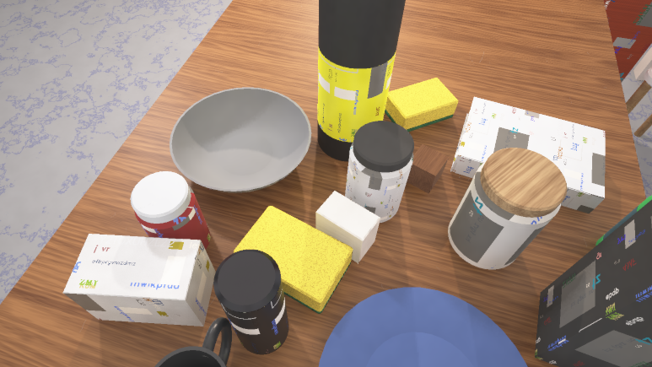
Operator: what is distance of the can at (253, 299) to the camera
a) 1281 mm
b) 625 mm
c) 305 mm
d) 148 mm
Robot: c
Operator: what is distance of point (597, 189) to the camera
a) 500 mm
b) 265 mm
c) 945 mm
Robot: a
Operator: what is distance of the sponge at (420, 105) to the camera
a) 282 mm
b) 583 mm
Robot: b
Operator: what is distance of the box at (623, 300) to the camera
a) 96 mm
b) 140 mm
c) 300 mm
d) 205 mm
Robot: c
Operator: what is distance of point (557, 173) to the camera
a) 396 mm
b) 689 mm
Robot: a
